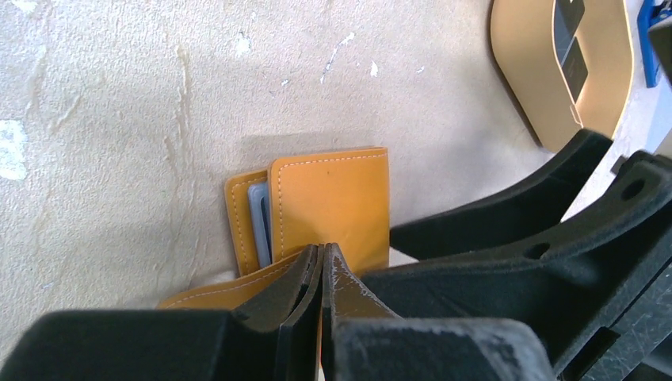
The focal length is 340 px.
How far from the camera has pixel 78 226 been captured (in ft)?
0.37

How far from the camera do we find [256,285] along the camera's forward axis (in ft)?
0.46

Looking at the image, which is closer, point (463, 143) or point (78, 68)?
point (78, 68)

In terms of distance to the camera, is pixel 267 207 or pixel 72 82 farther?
pixel 267 207

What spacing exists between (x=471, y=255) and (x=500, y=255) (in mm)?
12

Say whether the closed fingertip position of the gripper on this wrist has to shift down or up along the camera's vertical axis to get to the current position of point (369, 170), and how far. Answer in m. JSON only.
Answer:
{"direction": "up", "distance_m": 0.036}

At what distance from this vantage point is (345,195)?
0.515ft

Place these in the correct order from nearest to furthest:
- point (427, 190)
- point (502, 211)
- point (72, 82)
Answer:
point (72, 82) → point (502, 211) → point (427, 190)

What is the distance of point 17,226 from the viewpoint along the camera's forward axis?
0.343ft

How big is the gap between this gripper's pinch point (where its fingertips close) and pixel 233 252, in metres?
0.04

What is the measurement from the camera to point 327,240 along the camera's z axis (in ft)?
0.52

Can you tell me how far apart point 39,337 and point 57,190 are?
10.2cm

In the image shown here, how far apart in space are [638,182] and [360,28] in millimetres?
129

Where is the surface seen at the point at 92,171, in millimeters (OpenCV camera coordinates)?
(-84, -7, 113)

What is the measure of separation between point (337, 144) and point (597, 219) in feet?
0.37

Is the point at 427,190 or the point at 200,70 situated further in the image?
the point at 427,190

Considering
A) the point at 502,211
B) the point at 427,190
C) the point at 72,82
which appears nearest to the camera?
the point at 72,82

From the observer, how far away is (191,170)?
0.13 m

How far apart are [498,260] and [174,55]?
13.9 centimetres

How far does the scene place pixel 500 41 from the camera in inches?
8.82

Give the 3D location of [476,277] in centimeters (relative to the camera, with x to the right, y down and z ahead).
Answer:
(5.3, 3.3, 13.3)

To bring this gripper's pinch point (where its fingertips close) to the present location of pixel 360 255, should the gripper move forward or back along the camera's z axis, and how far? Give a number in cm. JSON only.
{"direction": "forward", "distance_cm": 2.2}

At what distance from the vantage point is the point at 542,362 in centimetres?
3.0

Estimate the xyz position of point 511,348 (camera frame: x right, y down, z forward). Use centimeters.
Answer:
(1.5, 1.4, 3.1)

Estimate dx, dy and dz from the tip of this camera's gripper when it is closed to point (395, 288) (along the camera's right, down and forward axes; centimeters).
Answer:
(3.1, 1.7, 0.2)

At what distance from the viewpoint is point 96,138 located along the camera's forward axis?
0.368ft

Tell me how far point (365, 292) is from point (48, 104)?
0.11m
